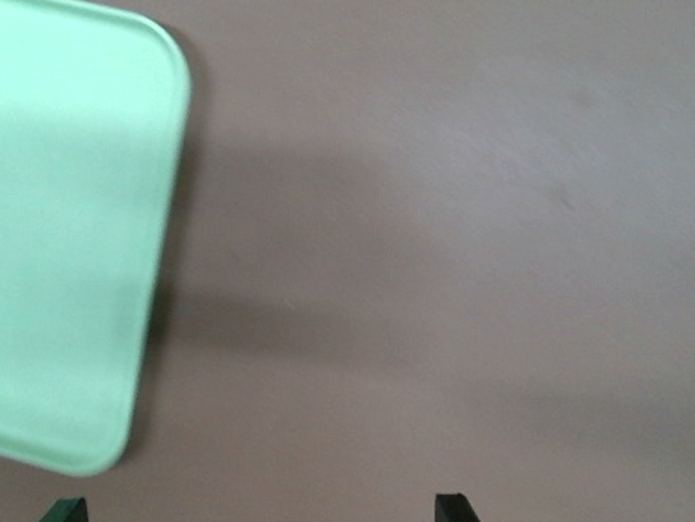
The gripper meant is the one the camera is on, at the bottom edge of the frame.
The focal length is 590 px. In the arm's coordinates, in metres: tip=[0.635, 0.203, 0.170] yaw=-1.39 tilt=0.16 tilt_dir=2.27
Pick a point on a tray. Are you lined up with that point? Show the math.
Tray: pixel (26, 229)
Going straight down, the gripper lands at: (321, 337)
Gap right in the image ≈ -0.169 m
Gap up in the image ≈ 0.062 m
Image right, in the arm's axes = (cos(yaw), sin(yaw)) = (cos(-1.39), sin(-1.39)) = (0.180, -0.984)
Image up, in the arm's axes = (-sin(yaw), cos(yaw)) = (0.984, 0.180)
Move = gap right * image right + gap up * image up = -0.169 * (0.180, -0.984) + 0.062 * (0.984, 0.180) = (0.031, 0.177) m
Target = tip + move = (0.635, 0.203) + (0.031, 0.177) = (0.666, 0.380) m
Length of the move = sqrt(0.031^2 + 0.177^2) = 0.180 m
Lined up (within 0.02 m)? 0.180 >= 0.02, so no
